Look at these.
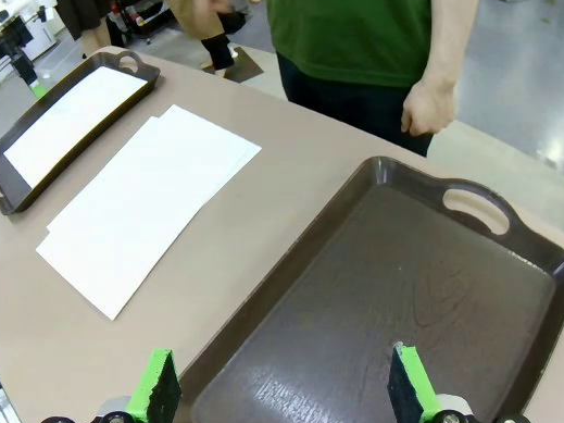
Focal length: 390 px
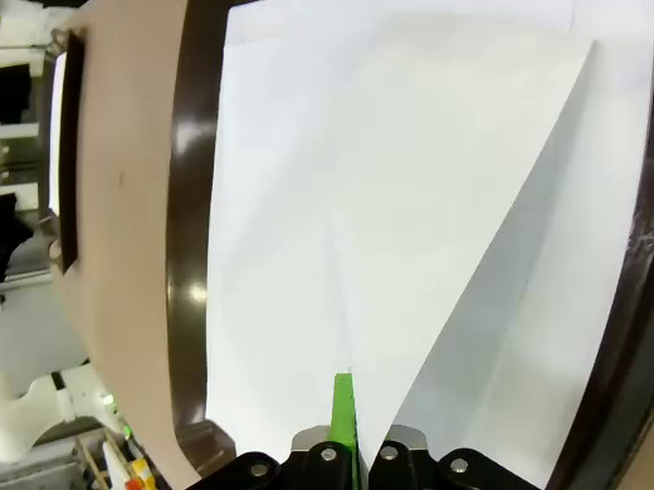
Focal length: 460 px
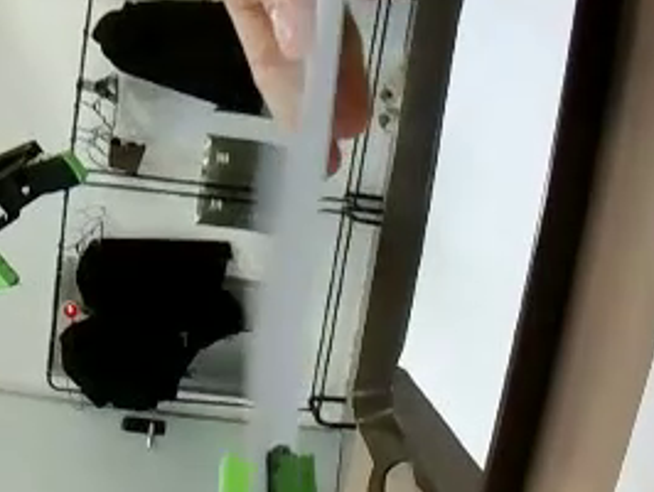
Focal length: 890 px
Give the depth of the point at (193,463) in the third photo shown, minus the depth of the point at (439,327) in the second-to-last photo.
458 cm
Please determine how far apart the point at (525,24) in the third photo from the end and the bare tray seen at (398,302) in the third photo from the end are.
289 cm
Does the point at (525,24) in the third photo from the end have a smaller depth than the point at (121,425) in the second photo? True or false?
False
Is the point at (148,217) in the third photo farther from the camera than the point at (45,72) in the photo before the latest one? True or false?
True
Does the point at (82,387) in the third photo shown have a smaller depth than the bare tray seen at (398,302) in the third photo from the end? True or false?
False
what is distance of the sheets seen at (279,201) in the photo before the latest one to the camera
24 cm
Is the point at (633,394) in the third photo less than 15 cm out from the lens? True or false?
False
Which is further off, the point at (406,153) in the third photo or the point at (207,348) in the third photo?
The point at (207,348) in the third photo
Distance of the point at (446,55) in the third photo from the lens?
65 cm
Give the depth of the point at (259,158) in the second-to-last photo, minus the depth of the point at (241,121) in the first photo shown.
-34 cm
